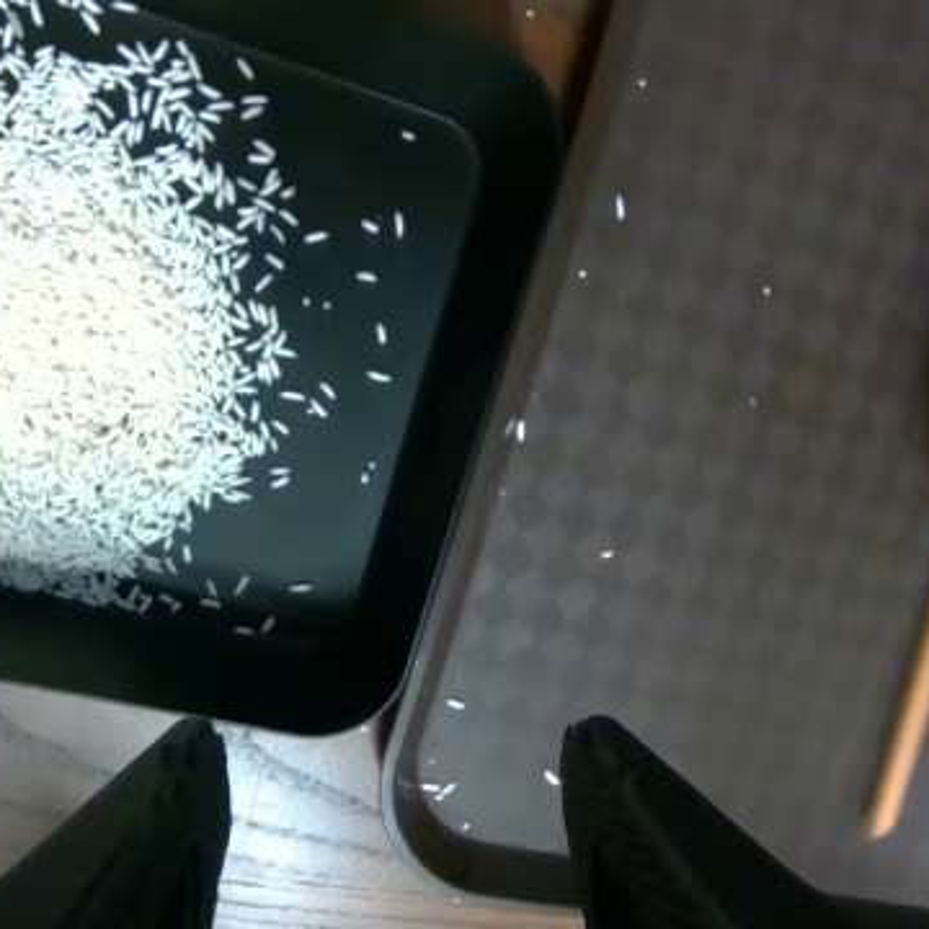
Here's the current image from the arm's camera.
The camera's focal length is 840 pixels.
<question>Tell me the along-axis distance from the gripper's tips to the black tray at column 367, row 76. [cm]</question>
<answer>18</answer>
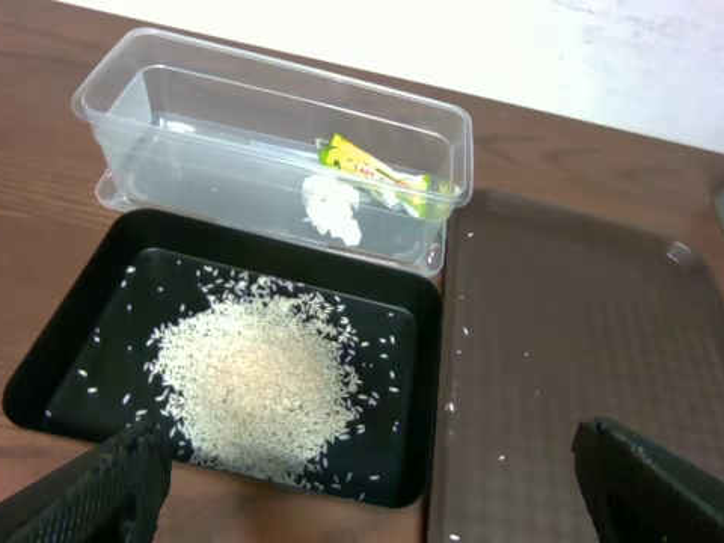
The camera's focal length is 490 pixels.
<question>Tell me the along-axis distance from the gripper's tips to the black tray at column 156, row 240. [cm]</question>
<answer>31</answer>
